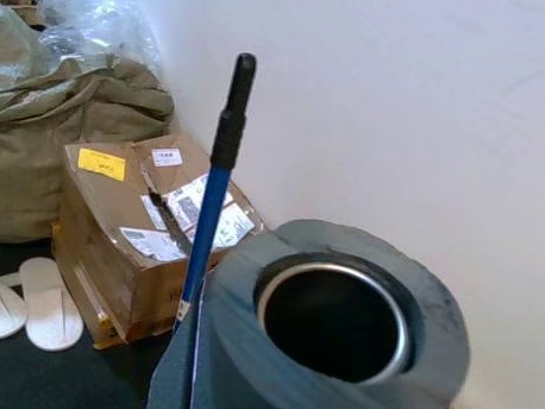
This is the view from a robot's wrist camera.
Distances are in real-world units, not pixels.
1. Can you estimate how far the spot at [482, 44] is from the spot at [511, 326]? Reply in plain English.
The estimated distance from the spot at [482, 44] to the spot at [511, 326] is 35.6 centimeters.
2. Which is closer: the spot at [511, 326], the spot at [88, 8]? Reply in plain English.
Comparing how far the spot at [511, 326] and the spot at [88, 8] are from the camera, the nearer is the spot at [511, 326].
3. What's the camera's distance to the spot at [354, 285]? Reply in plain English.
The z-distance from the camera to the spot at [354, 285] is 6.9 centimeters.
